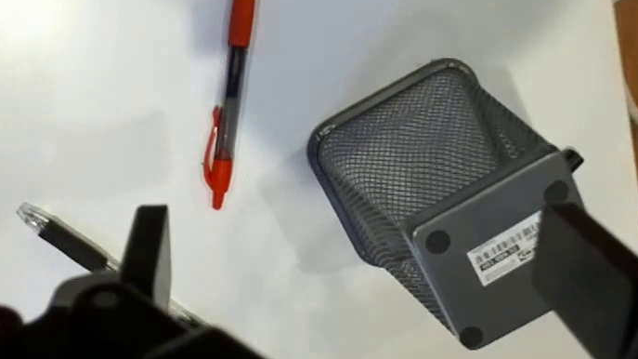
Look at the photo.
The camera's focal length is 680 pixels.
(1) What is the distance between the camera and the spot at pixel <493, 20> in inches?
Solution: 14.5 inches.
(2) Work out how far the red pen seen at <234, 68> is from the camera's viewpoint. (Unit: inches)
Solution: I'd say 13.3 inches.
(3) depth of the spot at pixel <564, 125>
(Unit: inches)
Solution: 15.7 inches or so.
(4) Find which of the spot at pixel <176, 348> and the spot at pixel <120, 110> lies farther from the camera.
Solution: I think the spot at pixel <120, 110>.
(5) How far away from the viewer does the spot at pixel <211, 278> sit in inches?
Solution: Estimated at 15.0 inches.
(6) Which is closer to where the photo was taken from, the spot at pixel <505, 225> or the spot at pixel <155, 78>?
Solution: The spot at pixel <505, 225> is nearer the lens.
